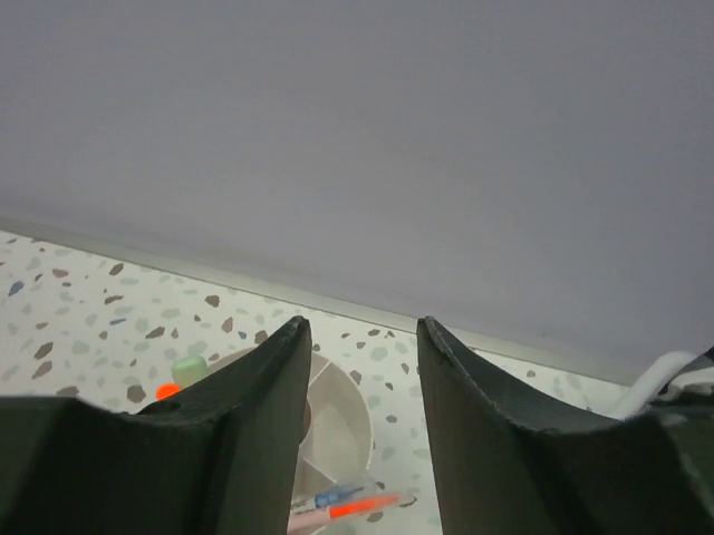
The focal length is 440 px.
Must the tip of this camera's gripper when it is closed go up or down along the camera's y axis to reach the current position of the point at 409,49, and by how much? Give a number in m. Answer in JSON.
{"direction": "up", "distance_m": 0.189}

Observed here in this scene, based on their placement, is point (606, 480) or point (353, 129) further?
point (353, 129)

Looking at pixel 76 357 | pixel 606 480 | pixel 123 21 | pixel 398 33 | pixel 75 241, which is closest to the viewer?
pixel 606 480

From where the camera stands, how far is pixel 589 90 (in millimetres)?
323

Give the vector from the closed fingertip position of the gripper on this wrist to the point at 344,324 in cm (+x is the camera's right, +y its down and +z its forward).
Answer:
(-2.3, 3.9, 34.8)

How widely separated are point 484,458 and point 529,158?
349 millimetres

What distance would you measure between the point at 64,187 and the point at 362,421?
463mm

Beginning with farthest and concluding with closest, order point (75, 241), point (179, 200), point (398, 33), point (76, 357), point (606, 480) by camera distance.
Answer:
1. point (75, 241)
2. point (179, 200)
3. point (76, 357)
4. point (398, 33)
5. point (606, 480)

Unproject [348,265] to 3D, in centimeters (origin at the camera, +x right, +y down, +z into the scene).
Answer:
(-2.0, -1.0, 51.0)

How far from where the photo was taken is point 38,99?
445 millimetres

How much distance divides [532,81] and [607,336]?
30.8 centimetres

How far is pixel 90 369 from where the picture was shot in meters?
0.429

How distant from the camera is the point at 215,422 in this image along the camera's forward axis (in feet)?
0.204

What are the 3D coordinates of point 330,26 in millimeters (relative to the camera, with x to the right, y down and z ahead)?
(-27, -190, 333)

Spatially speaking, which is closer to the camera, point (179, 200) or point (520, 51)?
point (520, 51)

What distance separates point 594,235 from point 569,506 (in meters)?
0.412

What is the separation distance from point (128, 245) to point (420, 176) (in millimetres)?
383

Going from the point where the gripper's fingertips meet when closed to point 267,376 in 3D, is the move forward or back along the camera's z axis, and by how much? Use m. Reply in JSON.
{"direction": "back", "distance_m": 0.056}

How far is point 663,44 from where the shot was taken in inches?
11.54

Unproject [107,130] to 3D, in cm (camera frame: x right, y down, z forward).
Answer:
(-26.9, -14.9, 45.2)

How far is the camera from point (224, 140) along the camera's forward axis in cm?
42.8

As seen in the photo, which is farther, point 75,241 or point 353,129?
point 75,241

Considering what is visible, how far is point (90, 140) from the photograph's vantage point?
46.6 cm

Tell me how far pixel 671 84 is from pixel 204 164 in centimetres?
41.2

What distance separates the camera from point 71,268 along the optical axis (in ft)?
1.684

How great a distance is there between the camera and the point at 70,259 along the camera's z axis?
1.715ft

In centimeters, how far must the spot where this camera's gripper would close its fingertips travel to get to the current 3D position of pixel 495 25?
26.8
